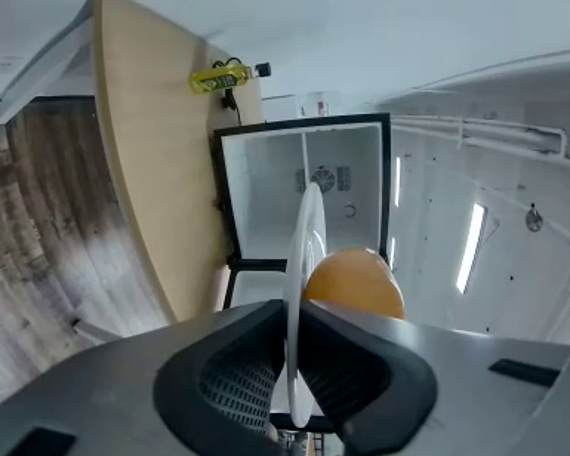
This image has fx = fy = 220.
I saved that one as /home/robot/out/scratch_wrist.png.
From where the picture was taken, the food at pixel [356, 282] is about 12.1 cm away.
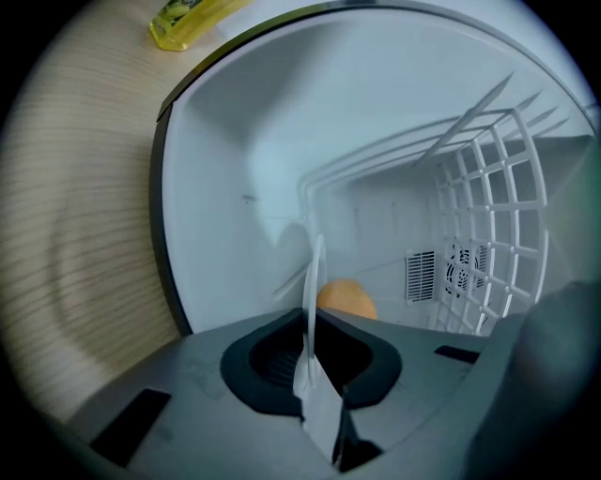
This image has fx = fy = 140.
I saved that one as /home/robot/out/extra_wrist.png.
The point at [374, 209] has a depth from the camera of 19.8 cm.
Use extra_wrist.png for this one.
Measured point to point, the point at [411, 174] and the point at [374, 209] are 8.2 cm apart.
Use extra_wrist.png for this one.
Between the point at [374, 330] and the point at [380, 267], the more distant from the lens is the point at [380, 267].
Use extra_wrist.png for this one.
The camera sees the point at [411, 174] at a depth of 17.2 cm.
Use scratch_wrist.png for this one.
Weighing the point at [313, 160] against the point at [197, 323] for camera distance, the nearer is the point at [197, 323].
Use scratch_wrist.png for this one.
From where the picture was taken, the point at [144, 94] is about 31.1 cm away.
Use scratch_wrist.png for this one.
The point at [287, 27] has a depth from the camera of 47.0 cm.
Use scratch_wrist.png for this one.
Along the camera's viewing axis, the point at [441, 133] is 232.8 cm out.
